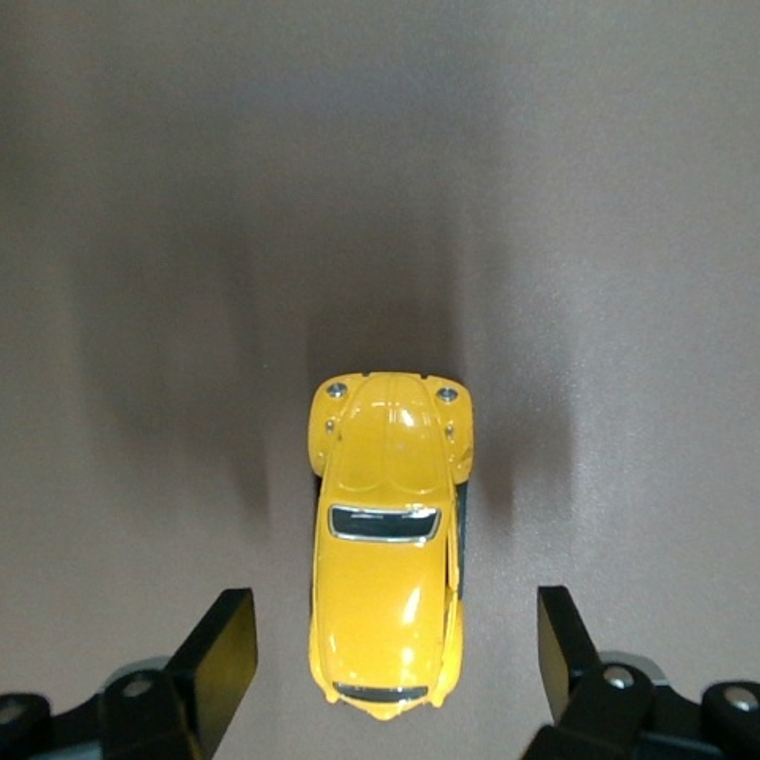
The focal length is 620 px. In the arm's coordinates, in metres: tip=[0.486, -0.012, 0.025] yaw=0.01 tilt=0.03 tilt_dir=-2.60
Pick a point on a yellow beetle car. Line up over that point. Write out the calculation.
Yellow beetle car: pixel (390, 434)
Where the gripper would land: (397, 605)
Offset right in the picture: about -0.001 m
Offset up in the picture: about 0.049 m
Picture right, in the arm's axes = (cos(yaw), sin(yaw)) = (cos(0.01), sin(0.01)) = (1.000, 0.010)
Picture up, in the arm's axes = (-sin(yaw), cos(yaw)) = (-0.010, 1.000)
Move = offset right * picture right + offset up * picture up = -0.001 * (1.000, 0.010) + 0.049 * (-0.010, 1.000) = (-0.001, 0.049) m
Target = tip + move = (0.486, -0.012) + (-0.001, 0.049) = (0.485, 0.037) m
Distance to move = sqrt((-0.001)^2 + 0.049^2) = 0.049 m
Lined up already (within 0.02 m)? 0.049 >= 0.02, so no
